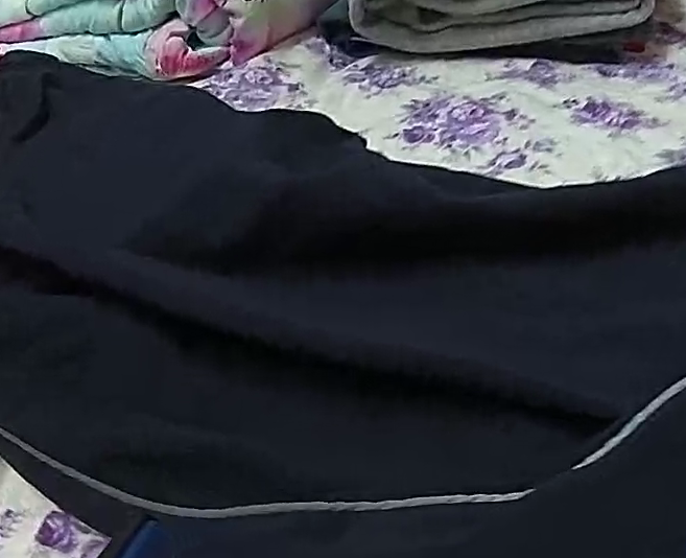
Measured from the camera, the surface at column 92, row 204 is 30.8cm away.
Of the surface at column 412, row 345 and the surface at column 617, row 413, the one with the larger depth is the surface at column 412, row 345.
The camera is separated from the surface at column 42, row 276 by 27.5cm.
Measured point to point, the surface at column 92, row 204 and the surface at column 450, row 274 are 18.1cm apart.
In this image, the depth of the surface at column 167, row 362 is roughly 23.8cm.
From where the picture was taken, the surface at column 450, row 274 is about 26.2cm away.
The camera sees the surface at column 438, row 261 at a depth of 26.5cm.
The surface at column 42, row 276 lies at a distance from the surface at column 438, row 261 of about 17.9cm.
